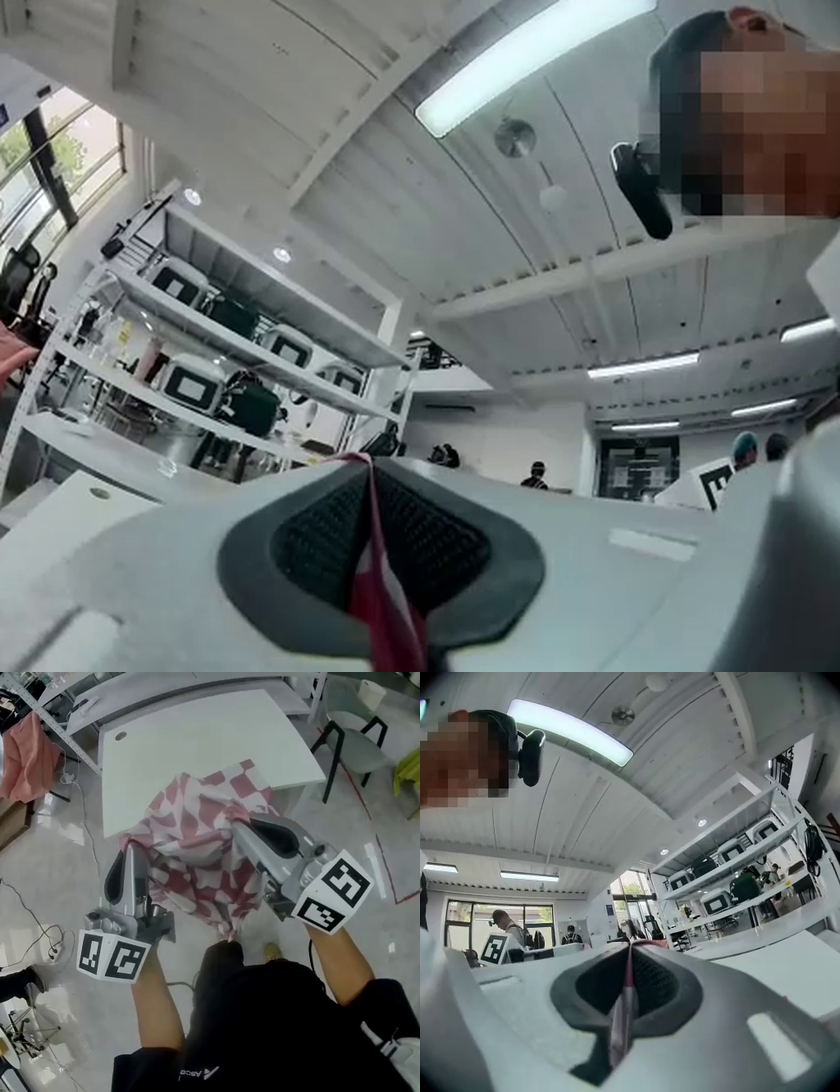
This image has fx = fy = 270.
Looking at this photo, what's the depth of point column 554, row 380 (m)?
4.00
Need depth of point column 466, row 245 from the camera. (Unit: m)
2.34
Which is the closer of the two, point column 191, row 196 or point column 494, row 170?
point column 494, row 170
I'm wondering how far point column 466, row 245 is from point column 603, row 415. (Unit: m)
4.81
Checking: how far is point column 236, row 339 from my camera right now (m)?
1.13
